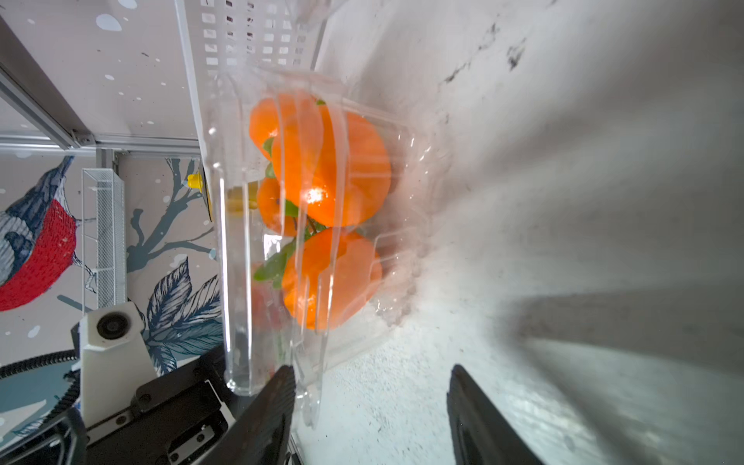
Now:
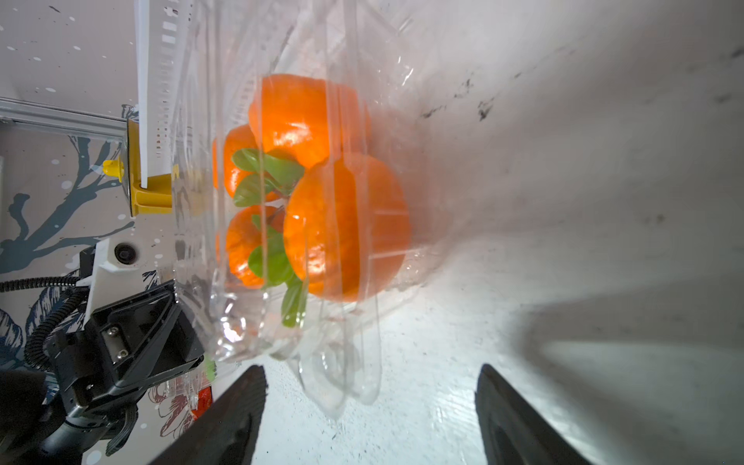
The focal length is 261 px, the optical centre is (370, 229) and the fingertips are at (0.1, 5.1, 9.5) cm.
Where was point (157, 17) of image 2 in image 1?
[198, 49]
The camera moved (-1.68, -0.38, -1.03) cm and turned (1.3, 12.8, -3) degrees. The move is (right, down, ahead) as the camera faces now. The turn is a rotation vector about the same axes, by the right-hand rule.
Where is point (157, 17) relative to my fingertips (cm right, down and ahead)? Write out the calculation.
Match in image 1: (198, 49)
Lens distortion: small
Without the rotation = (198, 49) rotated by (-1.3, -12.8, 3) degrees = (115, 11)
Shift in x = 115 − 157 = -42 px
Pixels from centre = 115 − 370 = -255 px
Depth = (focal length × move right − pixels from centre × move ahead) / shift = (261 × (-1.68) − (-255) × (-1.03)) / (-42) = (-438.48 − 262.65) / (-42) = -701.13 / (-42) = 16.7 cm
Right of the camera ≈ -13.7 cm
Down from the camera ≈ -12.7 cm
From the fingertips = (right, down, depth) − fingertips = (-13.7, -12.7, 16.7) − (0.1, 5.1, 9.5) = (-13.8, -17.8, 7.2) cm
Between the fingers? no
